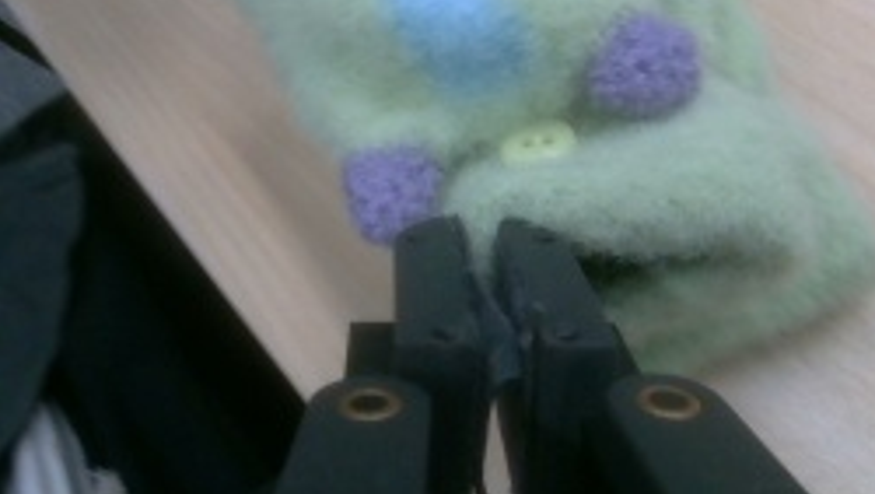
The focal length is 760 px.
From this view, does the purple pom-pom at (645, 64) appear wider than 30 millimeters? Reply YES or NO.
NO
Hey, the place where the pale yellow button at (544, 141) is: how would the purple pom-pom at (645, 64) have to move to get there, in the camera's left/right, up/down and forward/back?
left 12 millimeters; down 9 millimeters; forward 5 millimeters
